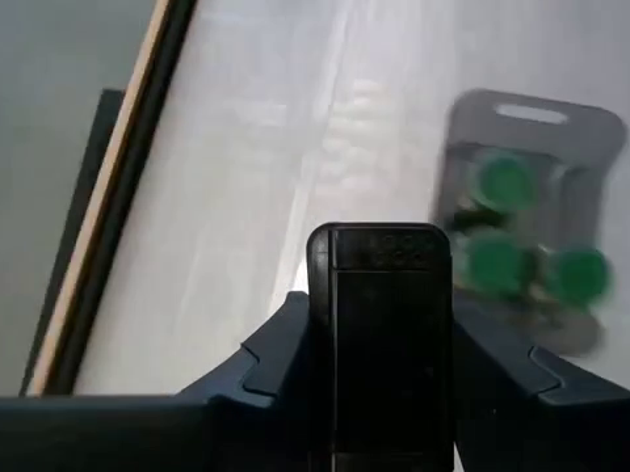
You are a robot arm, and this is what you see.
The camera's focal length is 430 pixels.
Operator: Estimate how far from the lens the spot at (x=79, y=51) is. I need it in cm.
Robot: 149.5 centimeters
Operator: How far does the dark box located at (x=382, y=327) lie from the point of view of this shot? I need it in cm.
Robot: 8.3 centimeters
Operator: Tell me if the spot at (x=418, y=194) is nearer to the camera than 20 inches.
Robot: Yep
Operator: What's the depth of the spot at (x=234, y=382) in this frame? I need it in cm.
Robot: 6.2 centimeters
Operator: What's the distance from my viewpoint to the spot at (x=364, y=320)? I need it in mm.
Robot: 83 millimeters
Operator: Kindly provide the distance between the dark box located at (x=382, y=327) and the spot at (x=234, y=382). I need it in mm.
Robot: 33 millimeters
